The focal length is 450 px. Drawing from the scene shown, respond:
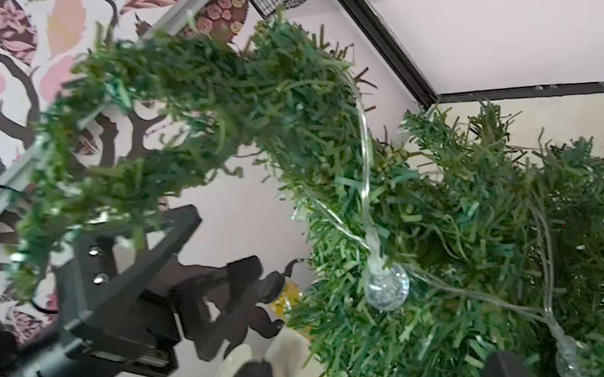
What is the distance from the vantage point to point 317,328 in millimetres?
232

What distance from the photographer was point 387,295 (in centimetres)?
16.8

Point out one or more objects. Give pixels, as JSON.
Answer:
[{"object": "string lights", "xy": [385, 287]}]

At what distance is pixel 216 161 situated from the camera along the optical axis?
0.148 m

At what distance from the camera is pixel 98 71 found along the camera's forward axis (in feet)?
0.434

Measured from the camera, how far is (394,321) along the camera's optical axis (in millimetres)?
184

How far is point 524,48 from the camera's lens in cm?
65.7

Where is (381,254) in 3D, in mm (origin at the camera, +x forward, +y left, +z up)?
(165, -30, -22)

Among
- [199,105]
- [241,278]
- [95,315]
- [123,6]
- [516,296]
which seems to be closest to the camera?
[199,105]

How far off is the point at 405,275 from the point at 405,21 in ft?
2.426

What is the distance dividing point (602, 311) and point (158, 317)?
0.302 metres

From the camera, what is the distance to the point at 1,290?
70.8 centimetres

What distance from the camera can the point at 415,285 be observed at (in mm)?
168

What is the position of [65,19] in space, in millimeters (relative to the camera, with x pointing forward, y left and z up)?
(685, 330, 229)

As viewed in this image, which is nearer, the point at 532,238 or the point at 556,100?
the point at 532,238

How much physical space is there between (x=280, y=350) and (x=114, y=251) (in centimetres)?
50.0

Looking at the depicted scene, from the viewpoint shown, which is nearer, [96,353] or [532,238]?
[532,238]

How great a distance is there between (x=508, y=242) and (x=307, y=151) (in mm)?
86
